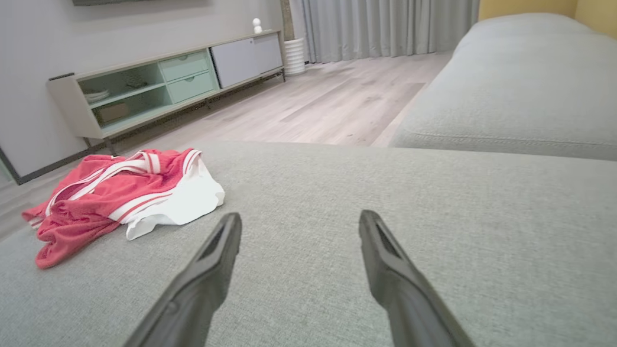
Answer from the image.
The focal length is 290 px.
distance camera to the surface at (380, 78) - 259 cm
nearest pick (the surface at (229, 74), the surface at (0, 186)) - the surface at (0, 186)
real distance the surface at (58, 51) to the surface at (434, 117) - 225 cm
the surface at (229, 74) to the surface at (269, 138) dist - 112 cm
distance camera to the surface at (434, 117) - 58 cm
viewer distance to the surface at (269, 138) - 169 cm
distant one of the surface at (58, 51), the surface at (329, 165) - the surface at (58, 51)
